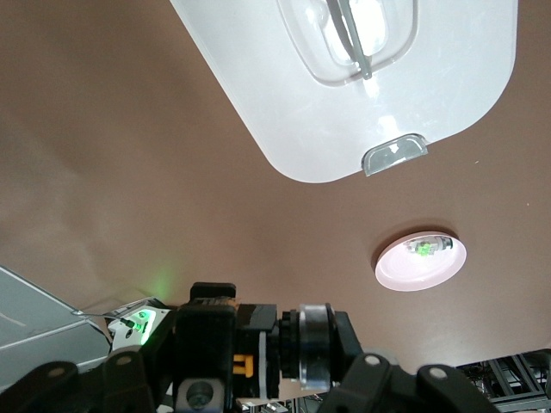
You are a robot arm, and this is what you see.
Measured in 3D, the distance from the surface at (7,131) to the surface at (146,189) is 203 mm.
The camera is separated from the surface at (24,281) by 711 mm.
The estimated depth of the surface at (230,149) from the camera is 508 mm.
Seen from the camera, of the surface at (76,247) and the surface at (146,189) the further one is the surface at (76,247).
In camera coordinates, the surface at (324,144) has a depth of 330 mm.
The real-world distance between the surface at (324,144) and the surface at (95,39) is approximately 306 mm.
The surface at (230,149) and the surface at (24,281) are 570 mm apart.
The camera is separated from the surface at (7,131) by 473 mm.
